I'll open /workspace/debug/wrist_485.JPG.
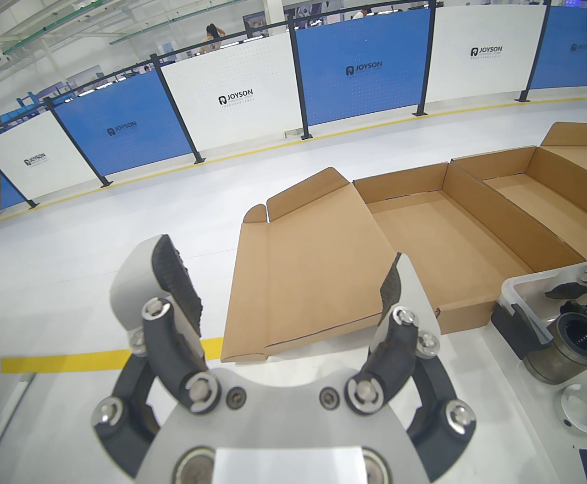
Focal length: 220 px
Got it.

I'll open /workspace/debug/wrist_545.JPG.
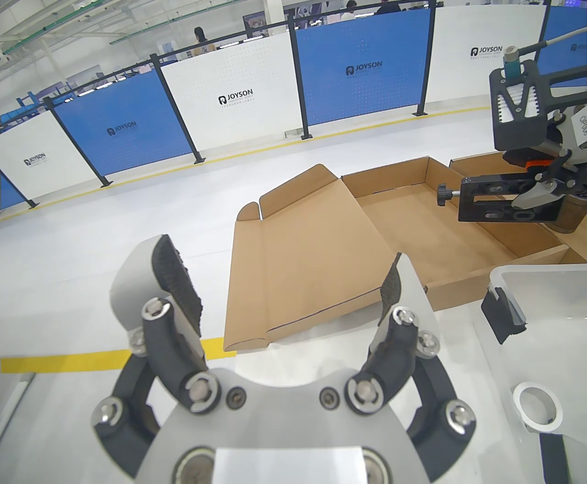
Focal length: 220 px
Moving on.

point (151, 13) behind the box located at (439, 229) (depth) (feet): 6.8
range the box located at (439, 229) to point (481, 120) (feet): 9.2
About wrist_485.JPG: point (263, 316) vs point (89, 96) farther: point (89, 96)
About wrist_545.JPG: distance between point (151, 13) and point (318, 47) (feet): 7.2
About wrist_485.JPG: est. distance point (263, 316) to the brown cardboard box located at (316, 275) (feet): 0.3
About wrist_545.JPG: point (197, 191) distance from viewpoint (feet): 7.0
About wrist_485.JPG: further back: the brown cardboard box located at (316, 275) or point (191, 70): point (191, 70)
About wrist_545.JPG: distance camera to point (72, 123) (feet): 7.7
